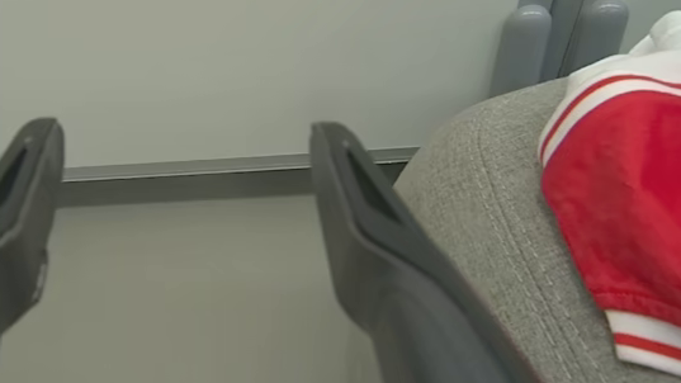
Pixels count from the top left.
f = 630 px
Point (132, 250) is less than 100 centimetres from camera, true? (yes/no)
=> yes
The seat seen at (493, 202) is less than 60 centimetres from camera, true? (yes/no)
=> yes
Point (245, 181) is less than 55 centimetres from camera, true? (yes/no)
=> no
